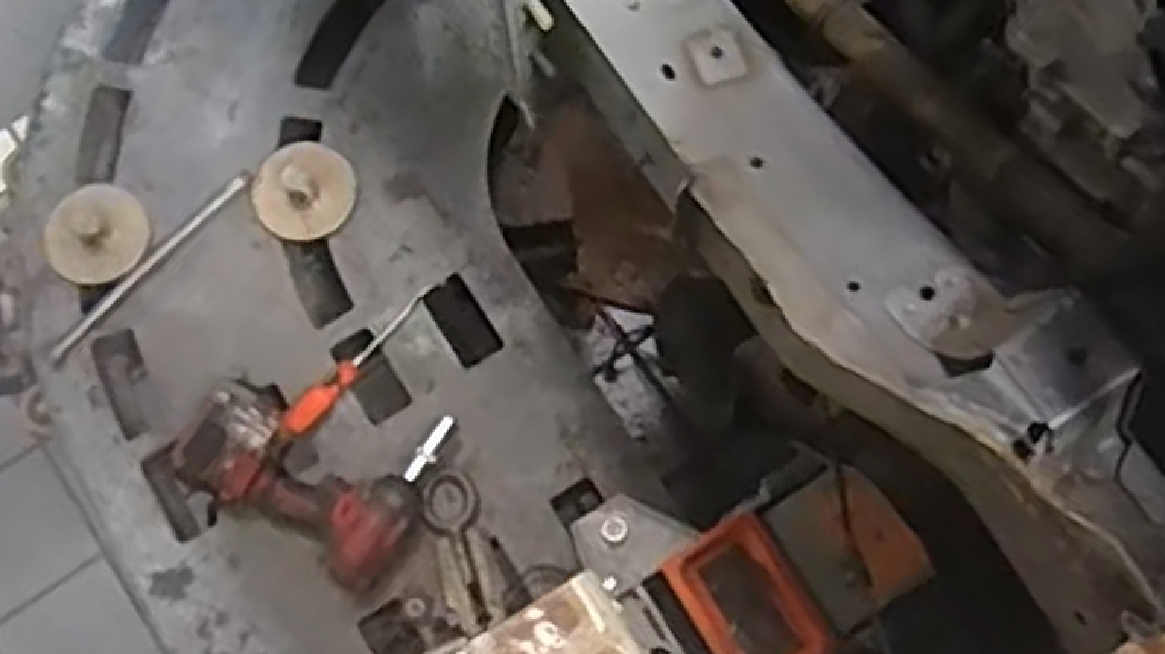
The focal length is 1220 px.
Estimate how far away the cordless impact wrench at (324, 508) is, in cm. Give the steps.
Edges: (194, 418), (398, 559)
Real size across the view ≈ 26.8 cm
Apparent size = √((398 - 194)² + (559 - 418)²) = 248 px
Depth = focal length · real size / apparent size = 1220 · 26.8 / 248 = 131.8 cm
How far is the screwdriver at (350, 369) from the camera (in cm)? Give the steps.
Edges: (283, 435), (436, 283)
Real size across the view ≈ 24.3 cm
Apparent size = √((436 - 283)² + (435 - 283)²) = 216 px
Depth = focal length · real size / apparent size = 1220 · 24.3 / 216 = 137.2 cm
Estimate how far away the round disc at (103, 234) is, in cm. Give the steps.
Edges: (42, 234), (151, 234)
Real size across the view ≈ 12.8 cm
Apparent size = 151 - 42 = 109 px
Depth = focal length · real size / apparent size = 1220 · 12.8 / 109 = 143.3 cm
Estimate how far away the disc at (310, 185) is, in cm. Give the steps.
Edges: (250, 191), (357, 191)
Real size across the view ≈ 12.7 cm
Apparent size = 357 - 250 = 107 px
Depth = focal length · real size / apparent size = 1220 · 12.7 / 107 = 144.8 cm
